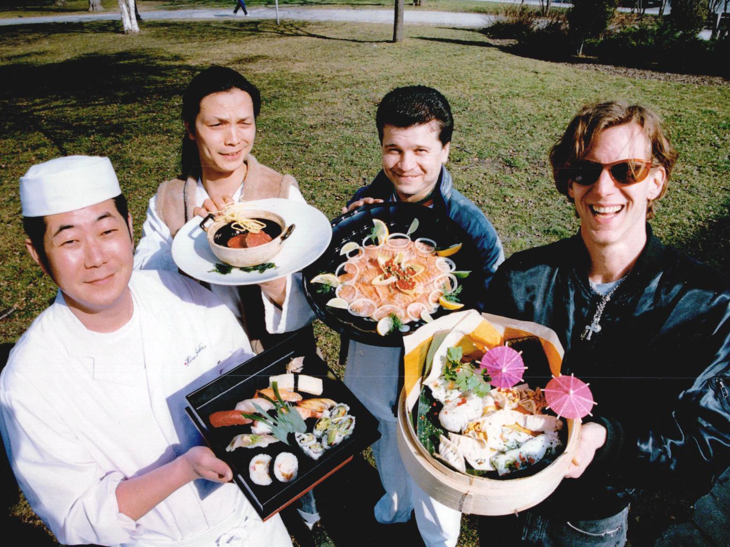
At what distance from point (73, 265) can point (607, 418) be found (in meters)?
2.39

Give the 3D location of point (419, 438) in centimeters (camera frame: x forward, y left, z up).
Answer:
(180, -23, -69)

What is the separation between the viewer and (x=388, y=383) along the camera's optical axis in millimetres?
2903

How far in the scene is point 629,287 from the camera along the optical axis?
6.60 feet

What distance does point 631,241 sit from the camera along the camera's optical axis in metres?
2.06

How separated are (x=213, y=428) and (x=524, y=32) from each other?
23.5 meters

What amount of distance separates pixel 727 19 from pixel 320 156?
15.5 meters

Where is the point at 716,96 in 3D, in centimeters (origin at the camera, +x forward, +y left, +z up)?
(1213, -995, 503)

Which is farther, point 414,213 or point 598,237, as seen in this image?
point 414,213

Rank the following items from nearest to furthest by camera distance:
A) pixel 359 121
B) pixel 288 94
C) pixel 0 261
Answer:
1. pixel 0 261
2. pixel 359 121
3. pixel 288 94

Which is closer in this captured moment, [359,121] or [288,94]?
[359,121]

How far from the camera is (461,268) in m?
2.74

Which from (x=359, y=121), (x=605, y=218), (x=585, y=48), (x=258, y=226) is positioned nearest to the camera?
(x=605, y=218)

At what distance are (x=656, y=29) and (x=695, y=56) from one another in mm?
2011

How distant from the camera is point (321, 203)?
7.65 m

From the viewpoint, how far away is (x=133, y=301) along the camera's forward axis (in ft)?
7.23

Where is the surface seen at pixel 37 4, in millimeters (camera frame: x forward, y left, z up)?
(35123, 26479, 21781)

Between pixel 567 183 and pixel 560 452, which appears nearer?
pixel 560 452

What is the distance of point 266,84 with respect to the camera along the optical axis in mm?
14345

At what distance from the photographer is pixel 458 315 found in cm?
206

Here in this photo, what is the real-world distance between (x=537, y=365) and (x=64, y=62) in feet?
71.9

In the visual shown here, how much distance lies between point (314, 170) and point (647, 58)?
14538 mm

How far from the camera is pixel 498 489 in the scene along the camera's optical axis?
149 cm
